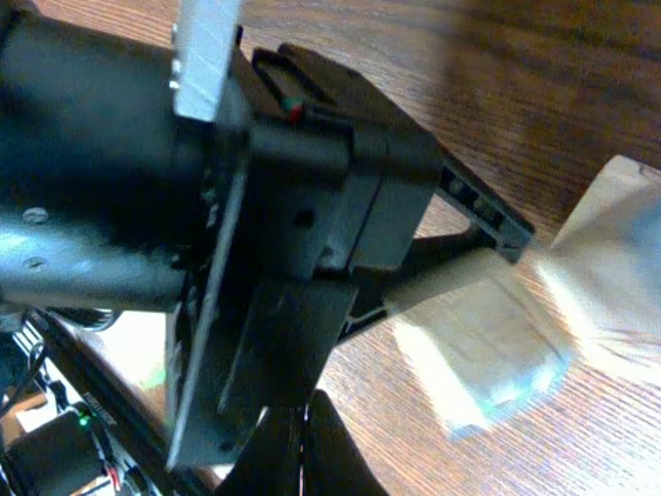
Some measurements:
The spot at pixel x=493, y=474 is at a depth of 18.0 centimeters.
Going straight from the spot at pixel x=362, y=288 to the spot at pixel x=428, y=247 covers 2.7 centimeters.
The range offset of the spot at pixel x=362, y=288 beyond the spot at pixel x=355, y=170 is 5.3 centimeters.
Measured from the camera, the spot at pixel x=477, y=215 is 12.2 centimeters away.
